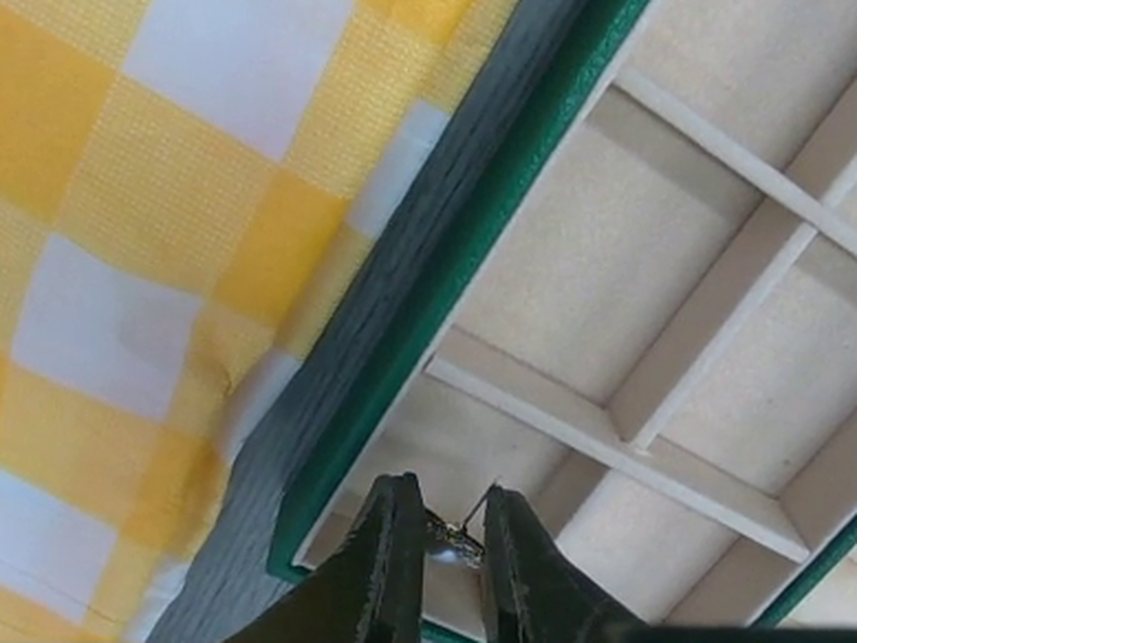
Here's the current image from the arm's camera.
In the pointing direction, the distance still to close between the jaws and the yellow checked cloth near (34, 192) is 26 mm.
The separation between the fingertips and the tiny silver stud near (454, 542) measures 22 mm.
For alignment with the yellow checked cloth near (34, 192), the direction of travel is left.
